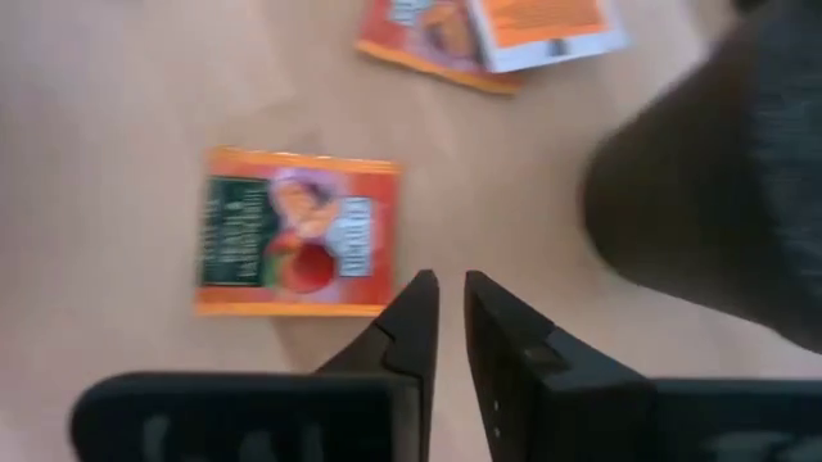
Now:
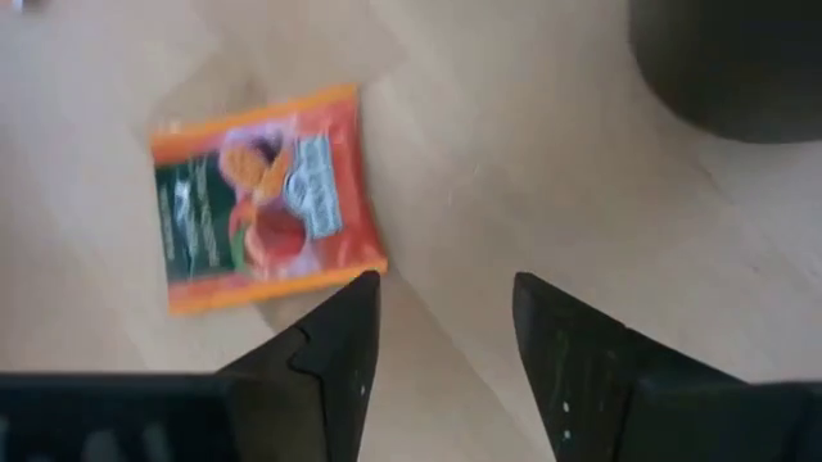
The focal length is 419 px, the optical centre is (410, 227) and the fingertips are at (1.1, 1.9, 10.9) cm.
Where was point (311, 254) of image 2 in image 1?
[336, 288]
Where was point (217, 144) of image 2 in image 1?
[275, 175]
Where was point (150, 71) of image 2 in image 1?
[225, 92]
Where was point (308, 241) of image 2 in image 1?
[336, 277]
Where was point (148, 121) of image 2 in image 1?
[211, 133]
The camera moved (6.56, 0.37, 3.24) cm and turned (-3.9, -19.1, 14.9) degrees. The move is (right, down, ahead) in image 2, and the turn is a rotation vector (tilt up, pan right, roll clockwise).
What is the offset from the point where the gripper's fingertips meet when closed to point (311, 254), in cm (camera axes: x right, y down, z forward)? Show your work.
Same point in image 1: (336, 288)
Lens distortion: small
With the camera's turn undone = (336, 288) rotated by (3.9, 19.1, -14.9) degrees = (490, 258)
Shift in x = 490 − 311 = 179 px
Pixels from centre = 490 − 410 = 80 px
Depth = (focal length × move right − pixels from centre × move ahead) ÷ shift = (419 × 6.56 − 80 × 3.24) ÷ 179 = (2748.64 − 259.2) ÷ 179 = 2489.44 ÷ 179 = 13.9 cm
Right of the camera = (x − centre x) × depth ÷ focal length = (311 − 410) × 13.9 ÷ 419 = -3.3 cm
Down from the camera = (y − centre y) × depth ÷ focal length = (254 − 227) × 13.9 ÷ 419 = 0.9 cm
Offset = (right, down, depth) − fingertips = (-3.3, 0.9, 13.9) − (1.1, 1.9, 10.9) = (-4.4, -1.0, 3.0) cm
Between the fingers? no
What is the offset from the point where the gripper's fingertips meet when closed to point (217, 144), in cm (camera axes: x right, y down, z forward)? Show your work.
Same point in image 1: (275, 175)
Lens distortion: small
With the camera's turn undone = (275, 175) rotated by (3.9, 19.1, -14.9) degrees = (405, 167)
Shift in x = 405 − 217 = 188 px
Pixels from centre = 405 − 410 = -5 px
Depth = (focal length × move right − pixels from centre × move ahead) ÷ shift = (419 × 6.56 − (-5) × 3.24) ÷ 188 = (2748.64 − (-16.2)) ÷ 188 = 2764.84 ÷ 188 = 14.7 cm
Right of the camera = (x − centre x) × depth ÷ focal length = (217 − 410) × 14.7 ÷ 419 = -6.8 cm
Down from the camera = (y − centre y) × depth ÷ focal length = (144 − 227) × 14.7 ÷ 419 = -2.9 cm
Offset = (right, down, depth) − fingertips = (-6.8, -2.9, 14.7) − (1.1, 1.9, 10.9) = (-7.9, -4.8, 3.8) cm
Between the fingers? no
